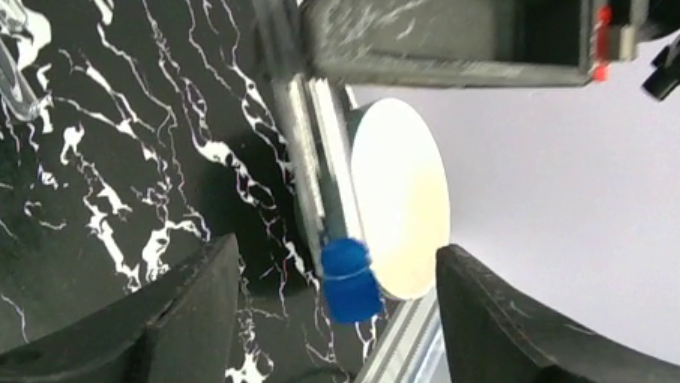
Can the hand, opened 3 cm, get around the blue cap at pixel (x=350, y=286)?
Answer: Yes
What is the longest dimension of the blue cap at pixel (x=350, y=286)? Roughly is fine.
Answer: 2 cm
